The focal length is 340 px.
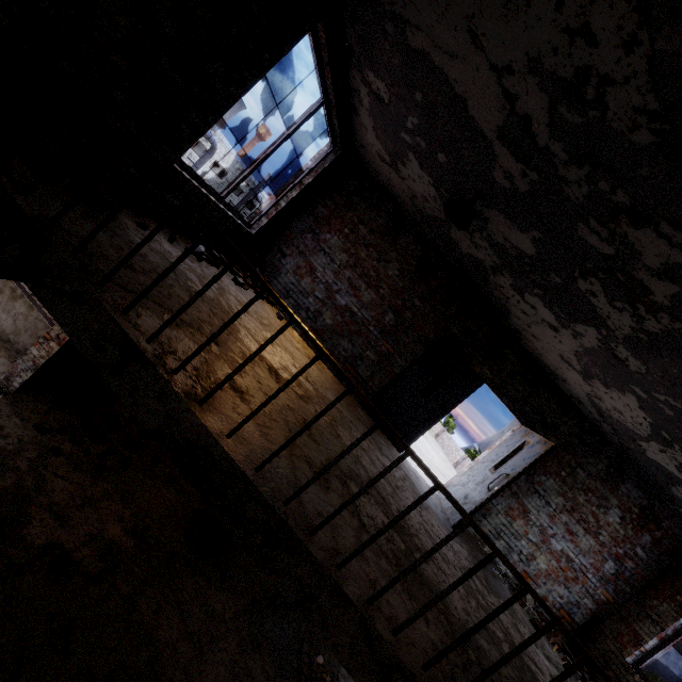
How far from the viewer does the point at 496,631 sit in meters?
3.67

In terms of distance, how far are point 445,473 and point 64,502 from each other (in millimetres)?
9803

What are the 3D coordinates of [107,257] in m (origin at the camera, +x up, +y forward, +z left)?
(0.62, 2.53, 1.74)

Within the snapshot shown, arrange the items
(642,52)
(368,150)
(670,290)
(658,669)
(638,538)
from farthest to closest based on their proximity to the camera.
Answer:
(658,669), (638,538), (368,150), (670,290), (642,52)

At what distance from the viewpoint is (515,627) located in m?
4.43

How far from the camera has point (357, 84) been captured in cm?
464

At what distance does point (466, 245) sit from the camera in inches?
217

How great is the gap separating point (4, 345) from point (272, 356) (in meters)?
4.86

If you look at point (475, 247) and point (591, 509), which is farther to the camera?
point (591, 509)

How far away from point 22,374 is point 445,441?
18.0 metres

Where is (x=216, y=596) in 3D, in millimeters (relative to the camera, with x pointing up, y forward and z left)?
(-4090, 5465, 1990)

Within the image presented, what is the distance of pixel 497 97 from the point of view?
2.88 m

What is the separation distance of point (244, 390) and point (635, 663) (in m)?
8.41

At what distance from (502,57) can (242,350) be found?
329 centimetres

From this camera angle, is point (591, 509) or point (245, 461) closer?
point (245, 461)

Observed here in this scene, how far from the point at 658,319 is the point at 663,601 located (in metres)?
6.49

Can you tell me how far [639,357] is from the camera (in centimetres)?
386

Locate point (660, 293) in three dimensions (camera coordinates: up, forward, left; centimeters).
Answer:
(41, 296, -277)

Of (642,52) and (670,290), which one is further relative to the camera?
(670,290)

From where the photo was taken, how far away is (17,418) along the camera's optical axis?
491 cm

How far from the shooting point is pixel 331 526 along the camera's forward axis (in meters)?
2.38

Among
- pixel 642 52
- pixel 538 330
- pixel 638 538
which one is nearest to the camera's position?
pixel 642 52

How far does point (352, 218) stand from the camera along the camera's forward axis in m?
6.90
